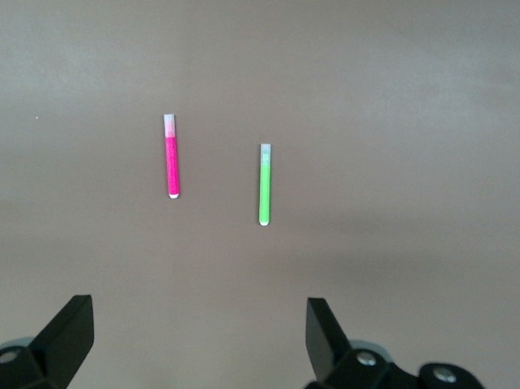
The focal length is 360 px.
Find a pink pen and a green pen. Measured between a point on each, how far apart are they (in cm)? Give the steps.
Pink pen: pixel (170, 119), depth ≈ 57.1 cm
Green pen: pixel (266, 147), depth ≈ 58.0 cm
Gap across the image ≈ 15.7 cm
Depth gap = 58.0 - 57.1 = 0.9 cm
Straight-line distance = √(gap across the image² + depth gap²) = √(15.7² + 0.9²) = 15.7 cm
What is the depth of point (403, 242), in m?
0.609
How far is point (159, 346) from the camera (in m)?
0.627
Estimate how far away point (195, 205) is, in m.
0.594
